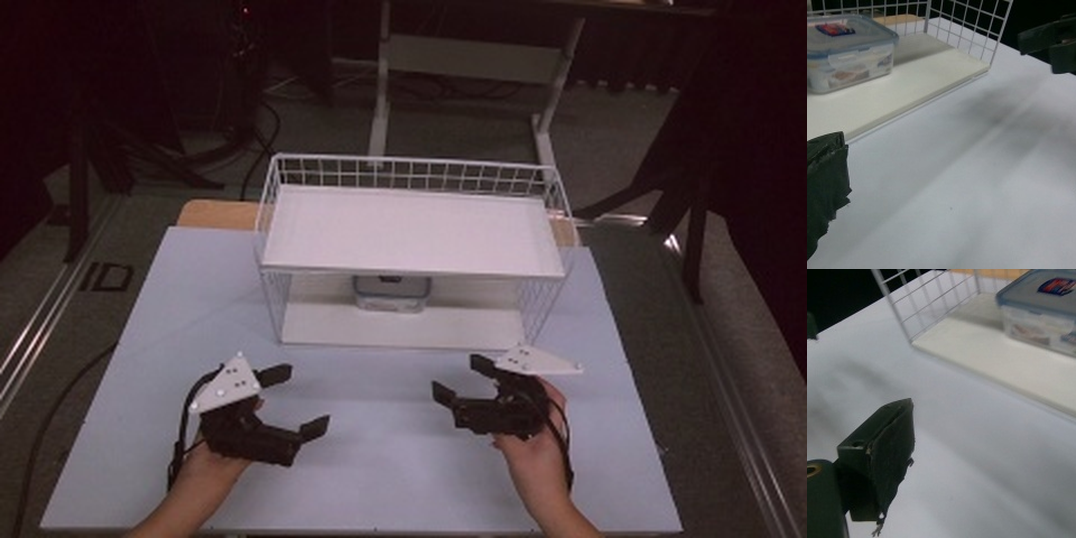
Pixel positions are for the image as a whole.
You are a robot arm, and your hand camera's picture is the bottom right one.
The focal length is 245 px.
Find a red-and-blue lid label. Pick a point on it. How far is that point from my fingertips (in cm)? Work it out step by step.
Where the fingertips would meet: pixel (997, 417), depth ≈ 11.2 cm
Red-and-blue lid label: pixel (1055, 286), depth ≈ 25.4 cm
Ahead = object depth - fingertip depth = 25.4 - 11.2 = 14.2 cm
Right of the fingertips ≈ 7.2 cm
Down from the fingertips ≈ -12.9 cm
Total distance = √(ahead² + right² + down²) = √(14.2² + 7.2² + (-12.9)²) = 20.5 cm
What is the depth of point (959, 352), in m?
0.30
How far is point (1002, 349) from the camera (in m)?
0.29
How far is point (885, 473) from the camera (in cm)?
7.1
